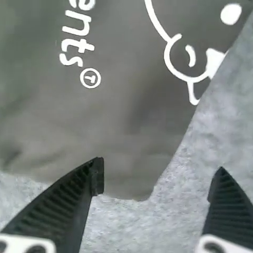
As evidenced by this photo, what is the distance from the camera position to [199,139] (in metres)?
0.183

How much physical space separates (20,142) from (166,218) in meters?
0.148

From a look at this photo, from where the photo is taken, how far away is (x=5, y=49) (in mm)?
150

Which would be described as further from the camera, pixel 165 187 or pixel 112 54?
pixel 165 187

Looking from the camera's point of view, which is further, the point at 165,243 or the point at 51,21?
the point at 165,243

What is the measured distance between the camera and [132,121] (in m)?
0.175

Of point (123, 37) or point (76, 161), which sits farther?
point (76, 161)

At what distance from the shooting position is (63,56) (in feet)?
0.502

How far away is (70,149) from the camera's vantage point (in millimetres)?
187

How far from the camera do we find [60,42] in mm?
149

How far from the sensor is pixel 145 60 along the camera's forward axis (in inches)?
6.07

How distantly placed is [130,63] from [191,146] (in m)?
0.081

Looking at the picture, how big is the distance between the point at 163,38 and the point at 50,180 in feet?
0.471

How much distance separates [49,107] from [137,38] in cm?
7.8

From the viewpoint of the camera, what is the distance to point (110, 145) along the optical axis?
0.609ft

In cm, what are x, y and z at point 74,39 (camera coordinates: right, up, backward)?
(-3.3, 5.4, -14.8)

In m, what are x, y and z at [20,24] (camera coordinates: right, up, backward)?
(-0.065, 0.062, -0.144)
